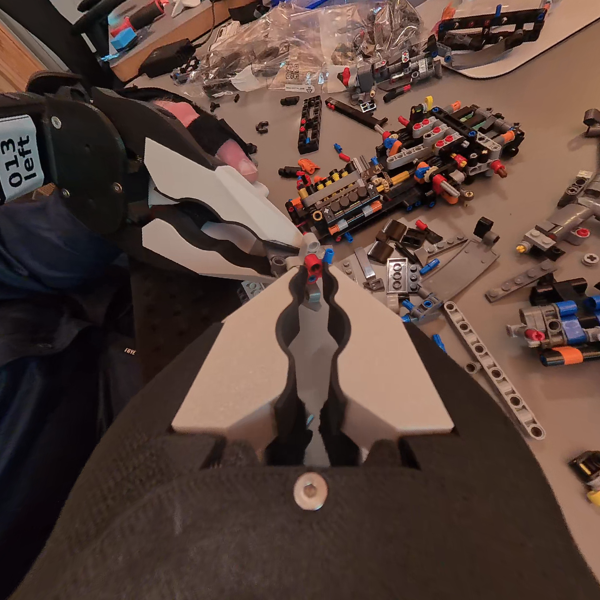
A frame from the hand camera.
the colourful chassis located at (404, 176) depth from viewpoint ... 0.249 metres
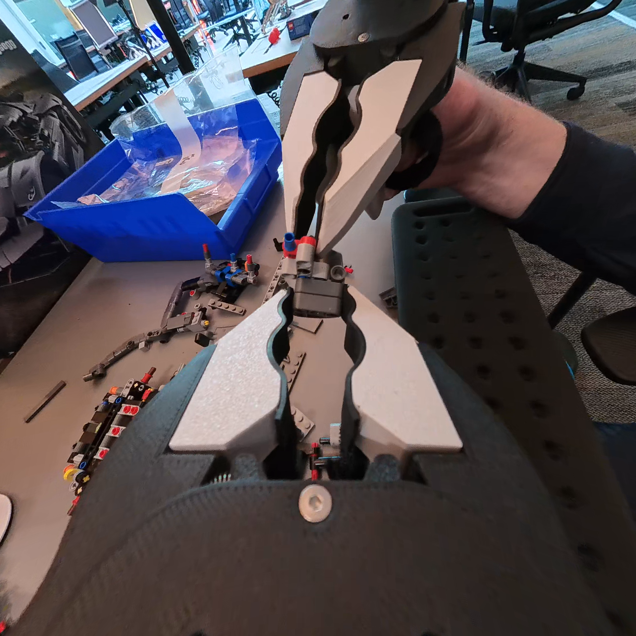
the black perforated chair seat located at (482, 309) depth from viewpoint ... 0.197 metres
